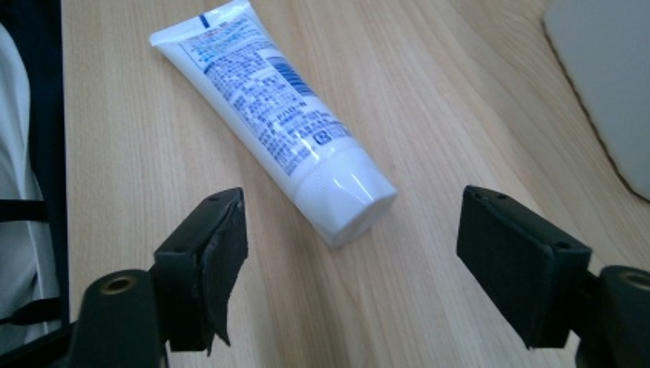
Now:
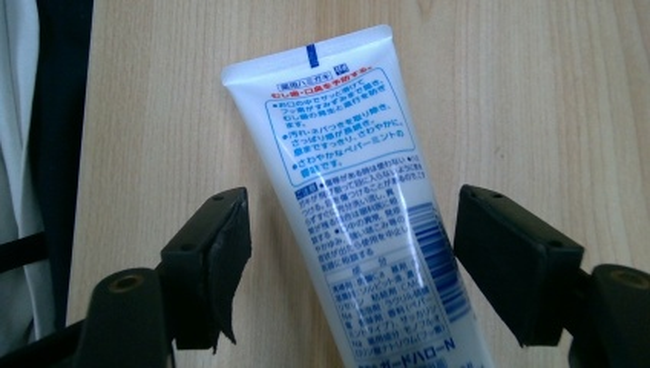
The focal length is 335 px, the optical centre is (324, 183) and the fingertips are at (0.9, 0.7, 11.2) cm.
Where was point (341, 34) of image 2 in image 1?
[219, 6]
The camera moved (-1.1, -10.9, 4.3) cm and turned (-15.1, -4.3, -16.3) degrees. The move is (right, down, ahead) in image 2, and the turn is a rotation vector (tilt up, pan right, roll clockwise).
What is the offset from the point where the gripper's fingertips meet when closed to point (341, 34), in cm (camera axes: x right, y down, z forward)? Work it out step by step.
Match in image 1: (219, 6)
Lens distortion: small
Corrected for the turn = (219, 6) rotated by (15.1, 4.3, 16.3) degrees = (304, -149)
Shift in y = -149 - 34 = -183 px
Pixels from centre = -149 - 183 = -332 px
Depth = (focal length * move down - pixels from centre * move ahead) / shift = (335 * (-10.9) - (-332) * 4.3) / (-183) = (-3651.5 - (-1427.6)) / (-183) = -2223.9 / (-183) = 12.2 cm
Right of the camera = (x - centre x) * depth / focal length = (341 - 324) * 12.2 / 335 = 0.6 cm
Down from the camera = (y - centre y) * depth / focal length = (34 - 183) * 12.2 / 335 = -5.4 cm
Offset = (right, down, depth) - fingertips = (0.6, -5.4, 12.2) - (0.9, 0.7, 11.2) = (-0.3, -6.1, 1.0) cm
Would the fingertips close on that exact spot? no
